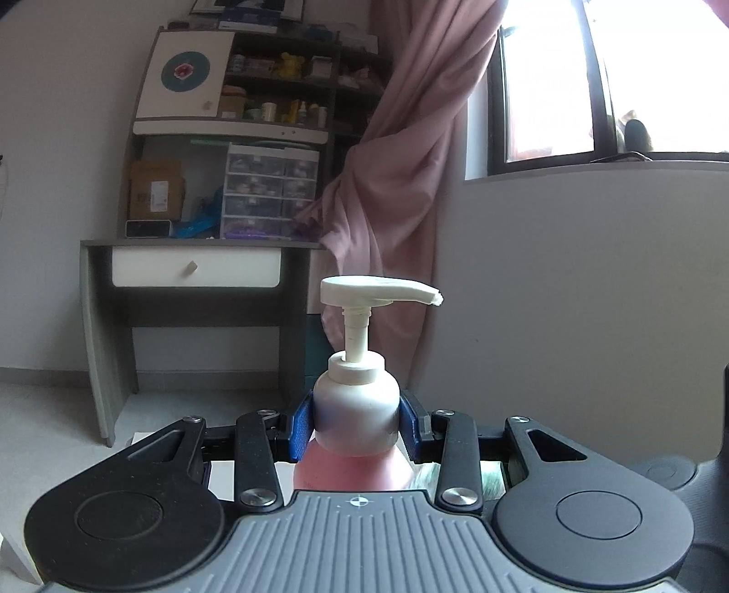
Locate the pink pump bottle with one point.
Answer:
(351,470)

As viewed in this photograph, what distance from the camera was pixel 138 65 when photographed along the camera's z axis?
1.037 m

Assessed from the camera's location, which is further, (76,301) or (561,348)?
(76,301)

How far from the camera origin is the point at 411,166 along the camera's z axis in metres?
1.037

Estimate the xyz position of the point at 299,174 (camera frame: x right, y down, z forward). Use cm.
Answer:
(-23.5, -53.0, 125.6)

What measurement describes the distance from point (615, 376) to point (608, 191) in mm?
428

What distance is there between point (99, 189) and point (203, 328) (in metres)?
0.821

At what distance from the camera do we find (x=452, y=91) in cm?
89.7

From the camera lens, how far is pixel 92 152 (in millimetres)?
1085

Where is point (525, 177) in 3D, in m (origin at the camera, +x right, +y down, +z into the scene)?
(0.446, -0.371, 0.831)

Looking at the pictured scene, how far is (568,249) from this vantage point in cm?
75.4

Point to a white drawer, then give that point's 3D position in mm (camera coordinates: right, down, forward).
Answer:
(196,269), at (-505, -136, 996)

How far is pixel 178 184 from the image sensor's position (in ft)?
3.867

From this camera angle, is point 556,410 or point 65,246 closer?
point 556,410

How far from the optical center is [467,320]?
106.5 centimetres

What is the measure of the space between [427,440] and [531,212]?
91.1 centimetres

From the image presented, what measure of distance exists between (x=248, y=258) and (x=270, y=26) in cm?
104.5

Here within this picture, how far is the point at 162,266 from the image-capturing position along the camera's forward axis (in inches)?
37.54
